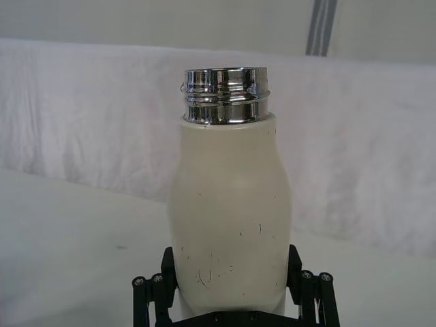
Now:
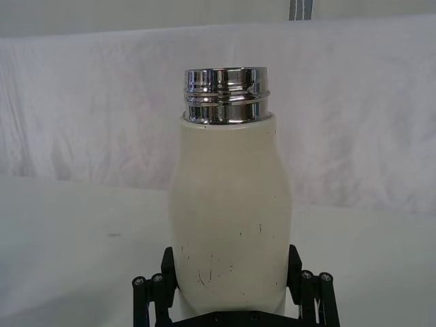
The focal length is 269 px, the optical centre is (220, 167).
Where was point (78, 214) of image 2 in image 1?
[85, 222]
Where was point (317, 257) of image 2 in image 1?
hidden
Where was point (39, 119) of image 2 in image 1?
[55, 120]
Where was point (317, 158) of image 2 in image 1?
[322, 189]
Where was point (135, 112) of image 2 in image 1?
[150, 125]
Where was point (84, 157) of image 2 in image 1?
[95, 161]
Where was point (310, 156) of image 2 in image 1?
[316, 187]
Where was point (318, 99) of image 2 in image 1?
[329, 134]
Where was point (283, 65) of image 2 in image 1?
[298, 98]
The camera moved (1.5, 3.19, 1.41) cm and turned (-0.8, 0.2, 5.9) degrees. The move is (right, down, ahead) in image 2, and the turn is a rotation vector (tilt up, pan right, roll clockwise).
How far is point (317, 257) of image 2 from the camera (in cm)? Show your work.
In image 1: hidden, so can't triangulate
Depth by eye ≈ 33.5 cm
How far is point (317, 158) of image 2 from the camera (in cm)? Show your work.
In image 1: (322, 189)
Lens distortion: small
Corrected for the turn = (322, 189) rotated by (0.8, -0.2, -5.9) degrees = (322, 175)
Parallax in y = 175 - 158 = 17 px
Pixels from centre = 175 - 167 = 8 px
Depth = (focal length × move down - pixels from centre × move ahead) / parallax = (269 × 3.19 - 8 × 1.41) / 17 = (858.11 - 11.28) / 17 = 846.83 / 17 = 49.8 cm
